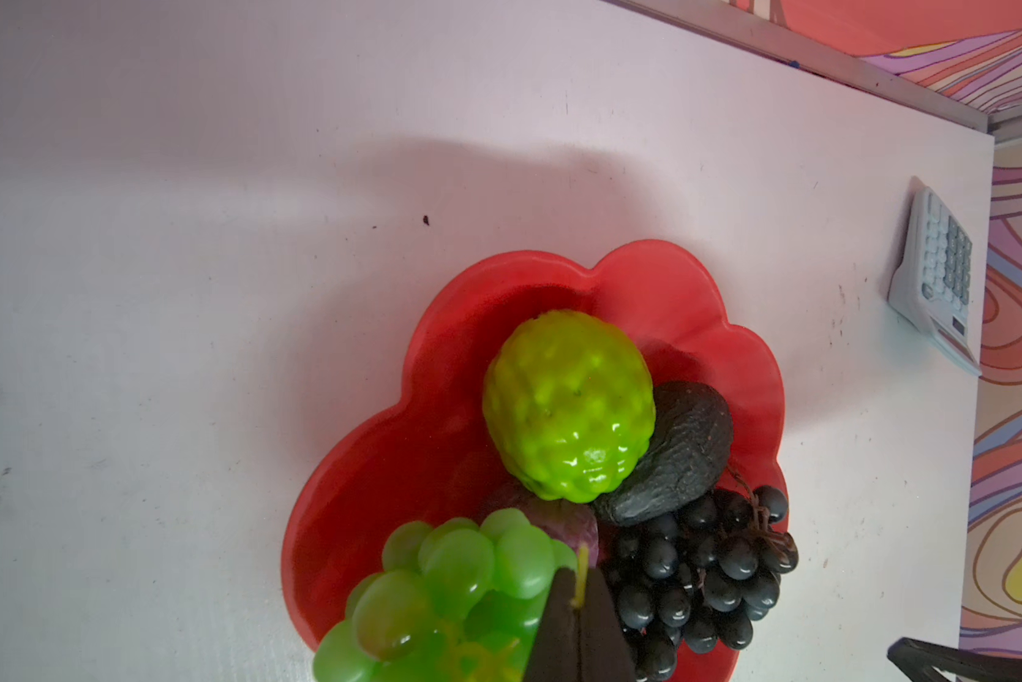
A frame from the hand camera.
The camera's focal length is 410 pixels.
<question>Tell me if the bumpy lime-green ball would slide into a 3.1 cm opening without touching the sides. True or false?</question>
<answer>false</answer>
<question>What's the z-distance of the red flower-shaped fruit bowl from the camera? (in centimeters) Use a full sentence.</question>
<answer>From where the picture was taken, the red flower-shaped fruit bowl is about 14.6 cm away.</answer>
